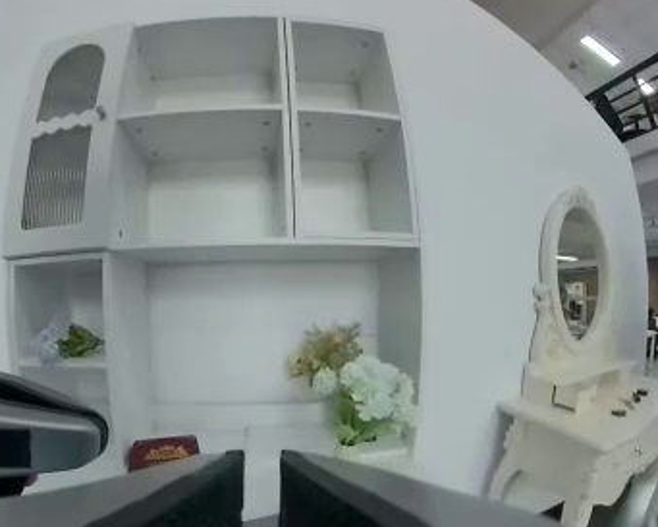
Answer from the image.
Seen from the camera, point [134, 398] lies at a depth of 22.2 in.
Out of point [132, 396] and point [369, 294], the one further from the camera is point [369, 294].
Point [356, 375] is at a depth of 17.1 in.
